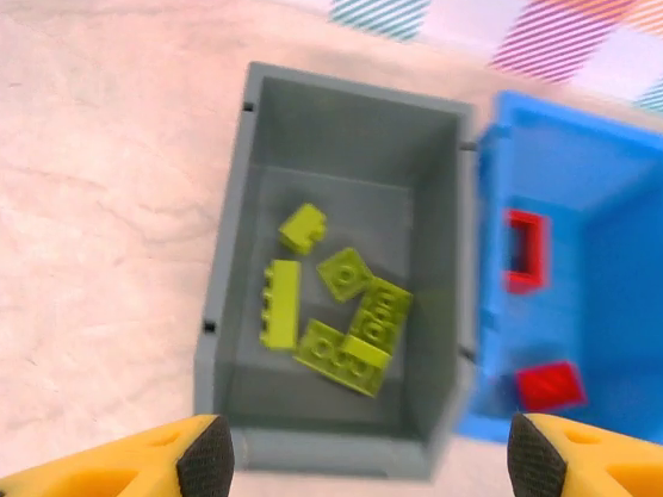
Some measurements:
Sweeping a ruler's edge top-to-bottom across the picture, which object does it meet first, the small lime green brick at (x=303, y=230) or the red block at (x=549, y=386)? the small lime green brick
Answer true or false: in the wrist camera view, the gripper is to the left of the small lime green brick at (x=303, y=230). false
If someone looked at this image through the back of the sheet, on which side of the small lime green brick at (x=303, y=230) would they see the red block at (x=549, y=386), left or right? left
